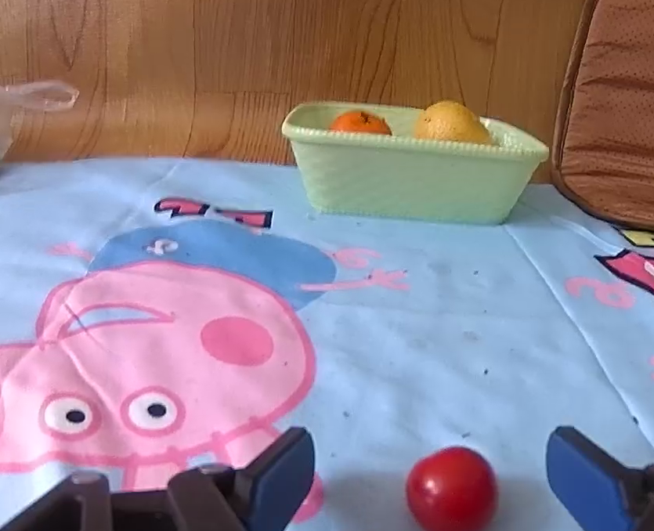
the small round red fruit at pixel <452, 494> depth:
6 inches.
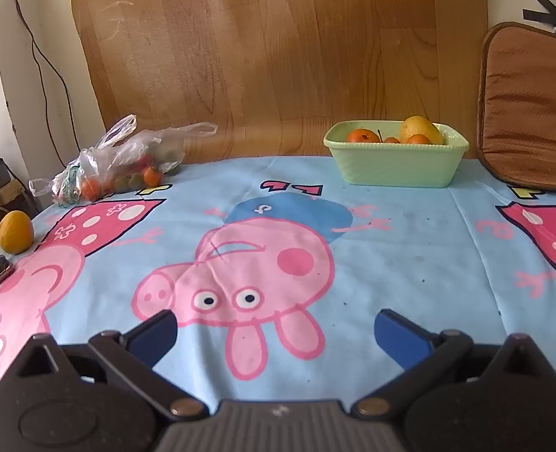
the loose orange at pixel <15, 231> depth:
13 inches.
